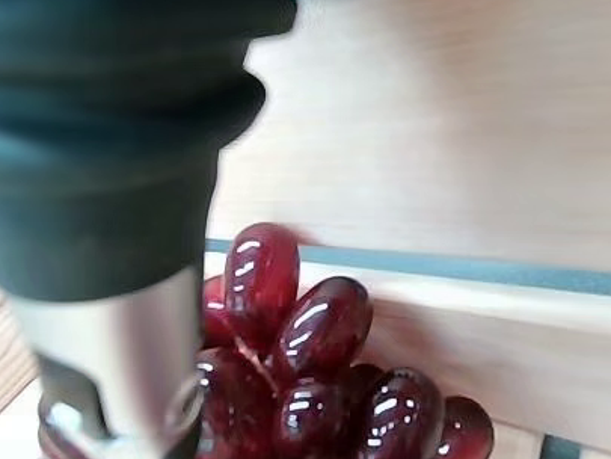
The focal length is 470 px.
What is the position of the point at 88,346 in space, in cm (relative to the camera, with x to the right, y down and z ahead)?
(-2.8, 1.5, 6.6)

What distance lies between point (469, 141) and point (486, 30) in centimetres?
2.3

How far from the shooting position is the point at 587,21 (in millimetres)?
69

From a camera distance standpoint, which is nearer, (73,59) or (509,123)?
(73,59)

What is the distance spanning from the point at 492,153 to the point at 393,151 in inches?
0.87

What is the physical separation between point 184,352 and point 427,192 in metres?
0.063

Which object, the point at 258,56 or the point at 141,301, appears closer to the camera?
the point at 141,301

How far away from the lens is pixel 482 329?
0.374 ft

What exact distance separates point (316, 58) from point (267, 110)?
2.0 centimetres

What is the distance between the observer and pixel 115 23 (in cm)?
4.5

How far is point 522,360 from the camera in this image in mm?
115

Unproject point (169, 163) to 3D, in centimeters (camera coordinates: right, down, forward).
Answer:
(-1.5, -0.7, 5.5)

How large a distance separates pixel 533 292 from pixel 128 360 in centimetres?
8.6

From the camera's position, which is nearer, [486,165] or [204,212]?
[204,212]

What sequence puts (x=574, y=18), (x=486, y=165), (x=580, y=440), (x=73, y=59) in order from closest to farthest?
(x=73, y=59)
(x=574, y=18)
(x=486, y=165)
(x=580, y=440)

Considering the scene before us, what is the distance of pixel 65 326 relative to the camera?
0.212ft

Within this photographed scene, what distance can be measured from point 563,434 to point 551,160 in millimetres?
81

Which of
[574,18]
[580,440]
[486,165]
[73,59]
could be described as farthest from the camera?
[580,440]

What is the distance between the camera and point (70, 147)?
0.164ft

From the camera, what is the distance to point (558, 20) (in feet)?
0.232

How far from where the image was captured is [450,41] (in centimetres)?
8.2

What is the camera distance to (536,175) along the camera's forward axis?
91mm

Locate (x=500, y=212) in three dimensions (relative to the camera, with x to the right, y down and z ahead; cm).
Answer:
(4.3, -0.4, 10.1)
